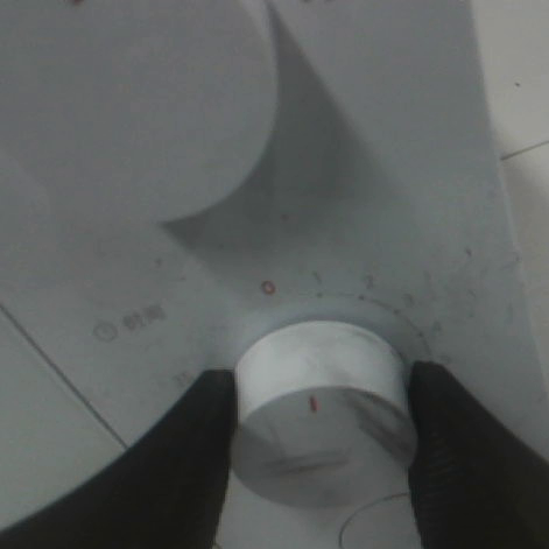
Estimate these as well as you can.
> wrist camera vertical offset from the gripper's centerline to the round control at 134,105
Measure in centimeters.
6.4 cm up.
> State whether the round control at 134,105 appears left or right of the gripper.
Left.
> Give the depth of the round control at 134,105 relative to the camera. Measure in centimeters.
7.4 cm.
